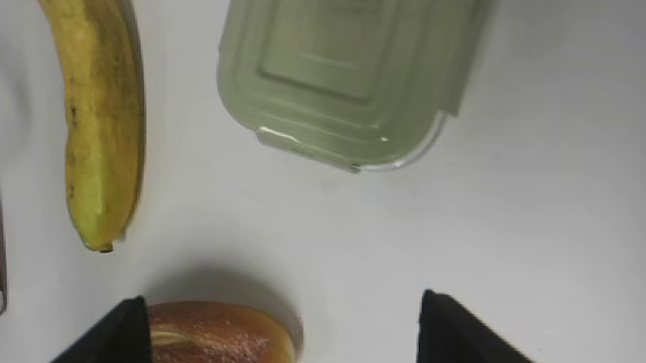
move to the banana in tool frame - left by 9.8 cm, up by 3.4 cm and forward by 22.5 cm
lateral correction for the bread - left
fingers-to-bread vertical offset, tool frame - down by 10.1 cm
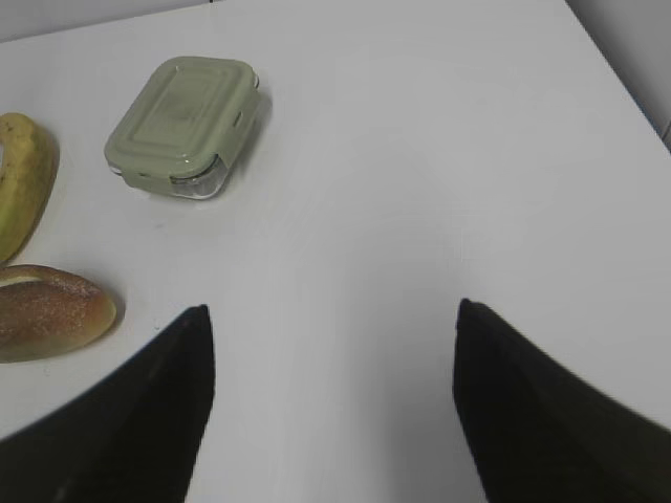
lateral correction for the bread located at (55, 311) - left
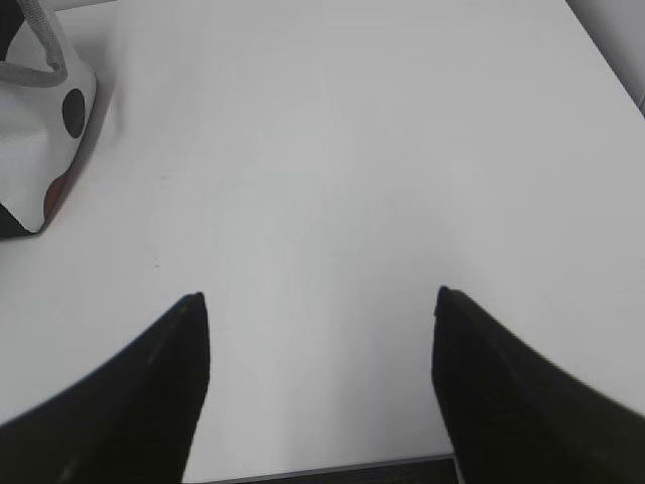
lateral correction for the bag located at (47, 88) - left
